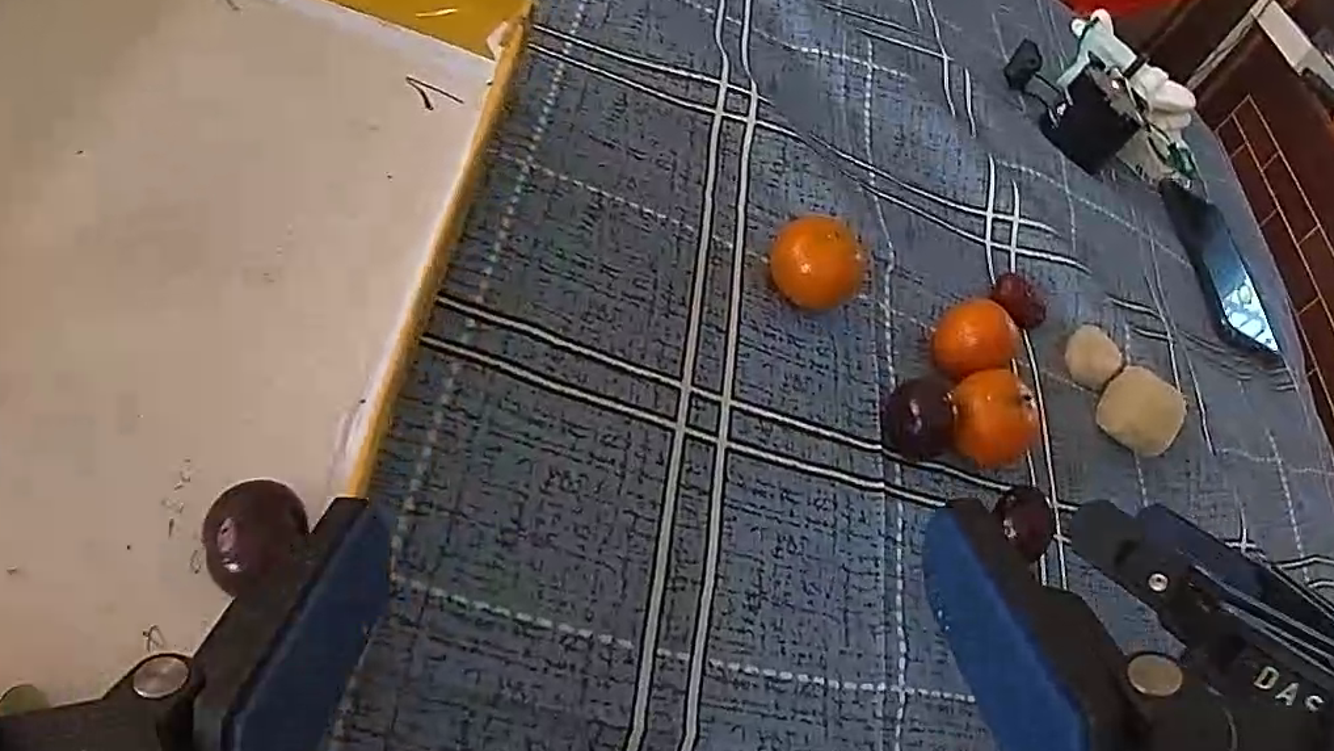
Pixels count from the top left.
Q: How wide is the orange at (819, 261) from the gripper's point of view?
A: 0.036 meters
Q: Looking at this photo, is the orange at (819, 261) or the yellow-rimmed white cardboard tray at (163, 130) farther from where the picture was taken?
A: the orange
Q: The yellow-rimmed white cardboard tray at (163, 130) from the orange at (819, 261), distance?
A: 0.230 meters
